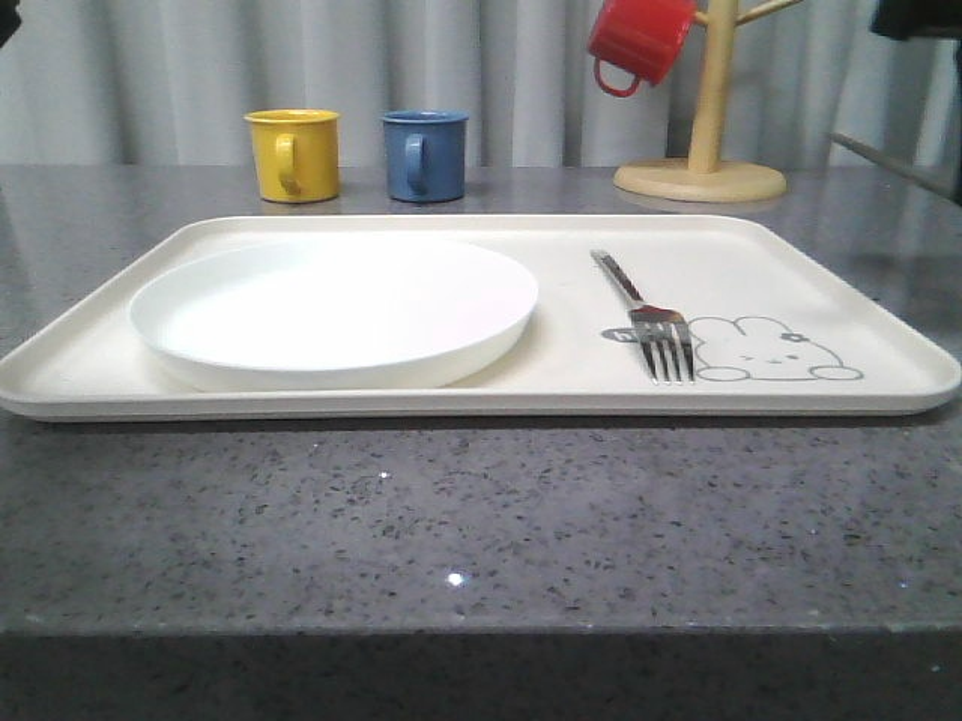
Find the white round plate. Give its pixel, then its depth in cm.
(199, 317), 36.4 cm
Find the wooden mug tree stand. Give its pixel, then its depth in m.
(702, 176), 0.665 m
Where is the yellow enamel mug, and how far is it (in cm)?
(296, 147), 58.8 cm
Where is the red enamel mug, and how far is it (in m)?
(645, 38), 0.608 m
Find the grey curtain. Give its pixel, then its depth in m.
(84, 83), 0.747 m
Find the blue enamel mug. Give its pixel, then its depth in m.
(426, 146), 0.592 m
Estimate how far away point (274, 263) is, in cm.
41.1
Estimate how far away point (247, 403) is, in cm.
26.4
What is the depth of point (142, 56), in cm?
80.3
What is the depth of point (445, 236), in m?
0.51
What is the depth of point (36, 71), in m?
0.74
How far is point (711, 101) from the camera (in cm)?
64.6
